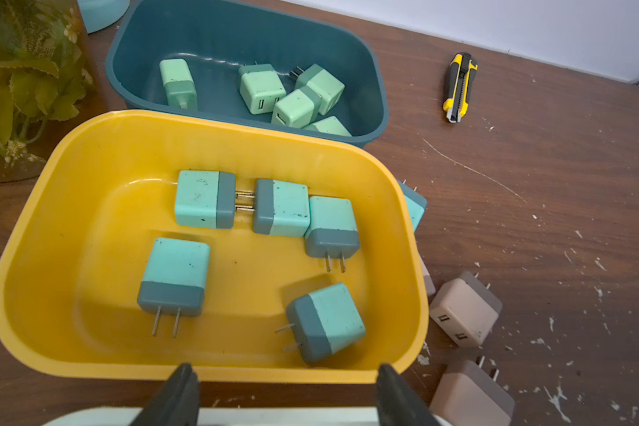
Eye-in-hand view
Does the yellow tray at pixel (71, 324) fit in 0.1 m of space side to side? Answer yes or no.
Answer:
No
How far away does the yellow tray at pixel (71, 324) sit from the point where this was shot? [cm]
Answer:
Its depth is about 19.3 cm.
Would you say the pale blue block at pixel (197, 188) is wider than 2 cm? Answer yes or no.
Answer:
Yes
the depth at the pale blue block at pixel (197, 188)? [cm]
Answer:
It's 23.7 cm away.
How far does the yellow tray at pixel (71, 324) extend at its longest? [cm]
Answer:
It measures roughly 24.4 cm.
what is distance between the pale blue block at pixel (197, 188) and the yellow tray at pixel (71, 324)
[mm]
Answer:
Close to 118 mm.
